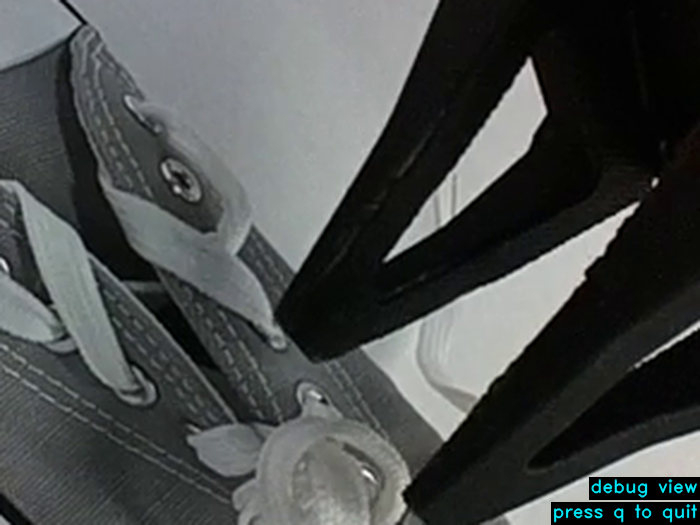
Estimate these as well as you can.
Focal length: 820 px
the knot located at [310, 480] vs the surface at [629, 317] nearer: surface at [629, 317]
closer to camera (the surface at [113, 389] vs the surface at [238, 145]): surface at [113, 389]
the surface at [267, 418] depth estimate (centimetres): 13.2
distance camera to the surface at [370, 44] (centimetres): 26.8
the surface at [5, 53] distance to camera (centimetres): 14.1
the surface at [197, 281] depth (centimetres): 13.6
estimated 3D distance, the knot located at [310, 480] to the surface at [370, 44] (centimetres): 18.7
